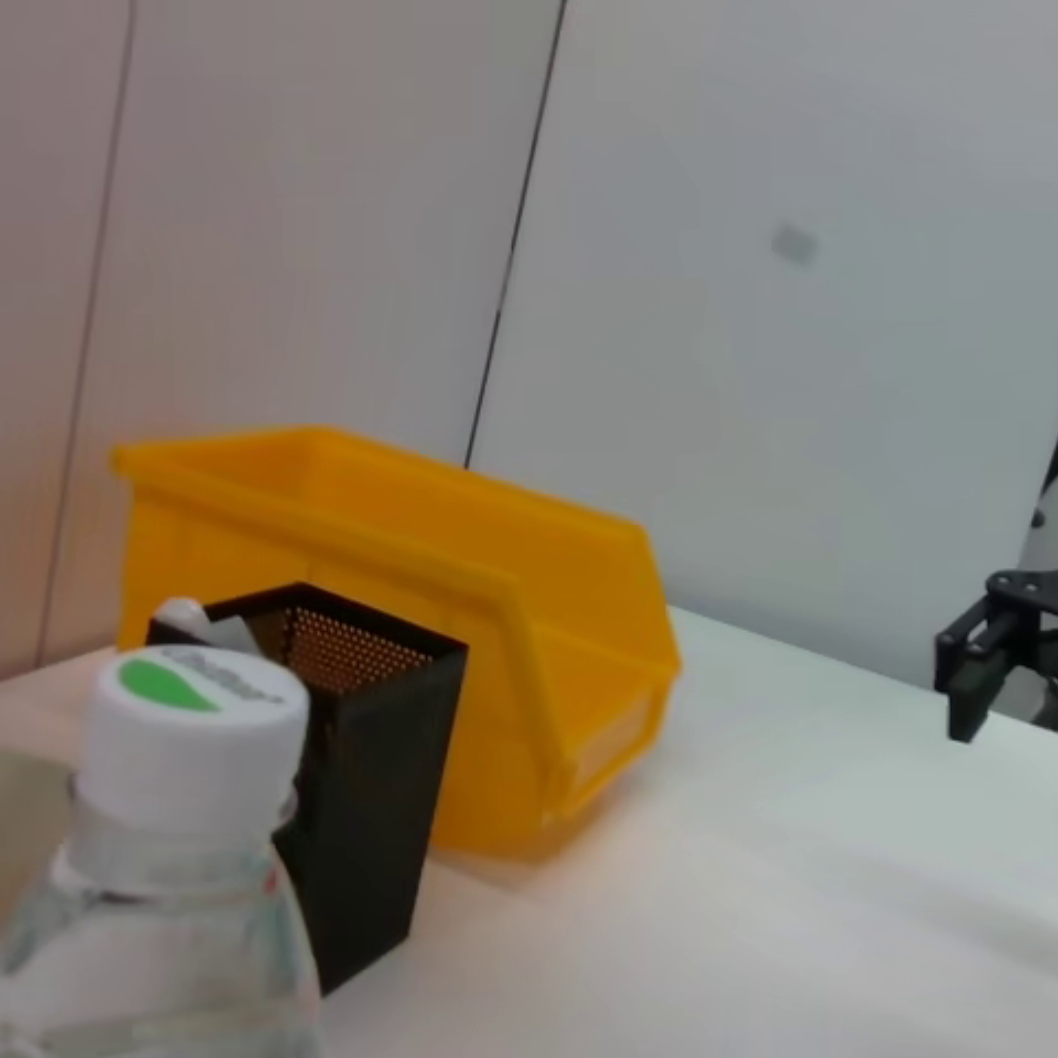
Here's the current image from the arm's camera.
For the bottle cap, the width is 0.03 m.
